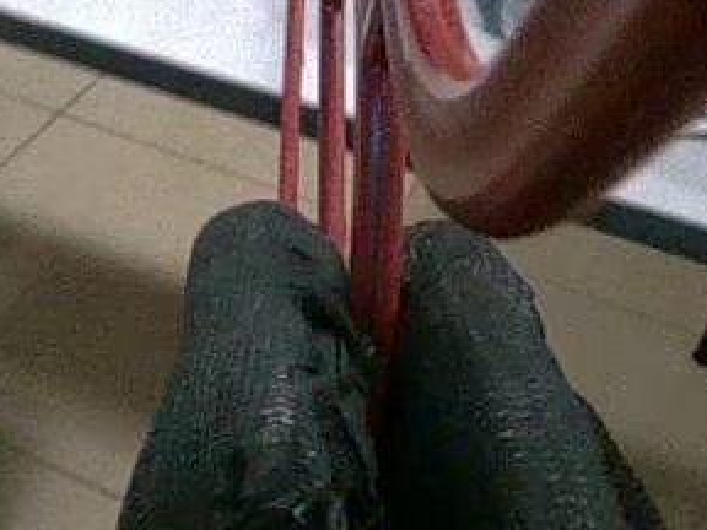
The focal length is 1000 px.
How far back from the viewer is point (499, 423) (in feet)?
0.22

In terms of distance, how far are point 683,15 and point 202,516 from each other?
0.04 metres

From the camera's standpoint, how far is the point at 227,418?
0.206 feet

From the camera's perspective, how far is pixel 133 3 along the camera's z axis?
1.305 feet

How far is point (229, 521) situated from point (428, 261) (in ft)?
0.10

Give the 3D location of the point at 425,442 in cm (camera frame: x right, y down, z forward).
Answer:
(0.5, 1.2, 6.8)

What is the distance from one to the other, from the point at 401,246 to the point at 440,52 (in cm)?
2.1

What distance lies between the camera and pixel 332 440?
62 mm

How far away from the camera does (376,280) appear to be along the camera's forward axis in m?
0.08

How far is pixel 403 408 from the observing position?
7.2cm

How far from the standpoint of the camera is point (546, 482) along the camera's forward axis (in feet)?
0.21

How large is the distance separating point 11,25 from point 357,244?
346 millimetres

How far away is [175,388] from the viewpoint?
0.225ft

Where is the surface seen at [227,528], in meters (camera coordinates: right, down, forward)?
(-0.007, 0.015, 0.057)

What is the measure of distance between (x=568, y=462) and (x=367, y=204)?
0.03 m

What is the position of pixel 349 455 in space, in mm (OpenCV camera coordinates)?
(0, 11, 62)

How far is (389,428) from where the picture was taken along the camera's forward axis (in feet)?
0.24
